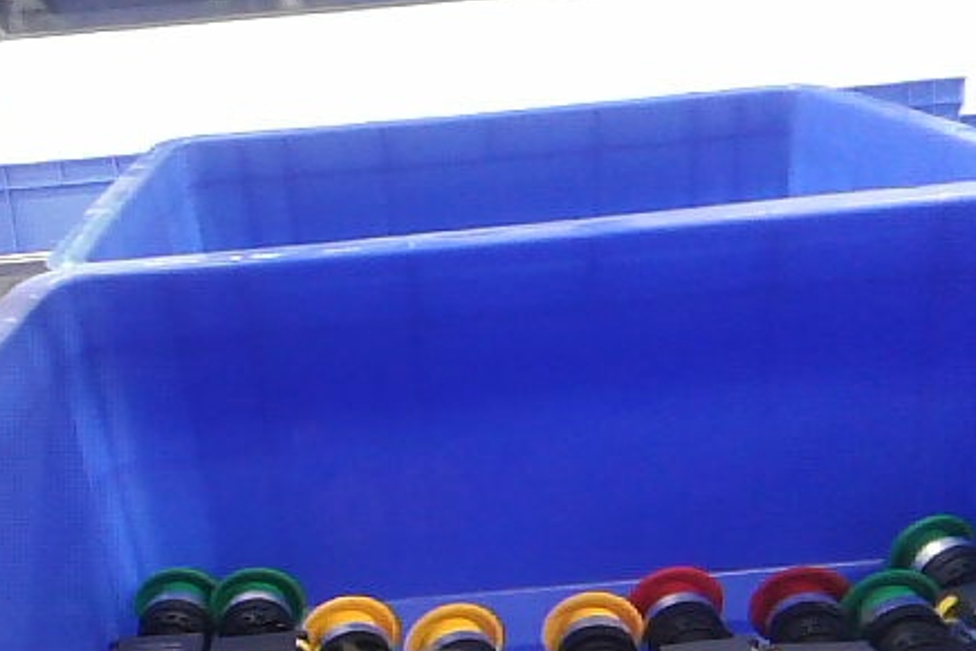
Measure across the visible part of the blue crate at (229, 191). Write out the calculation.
Physical span ≈ 42.6 cm
Edges: (94, 205), (961, 127)
Span in pixels = √((961 − 94)² + (205 − 127)²) = 871 px
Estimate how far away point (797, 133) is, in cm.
70.6
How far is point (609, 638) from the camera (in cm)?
40.4
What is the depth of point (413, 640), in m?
0.414
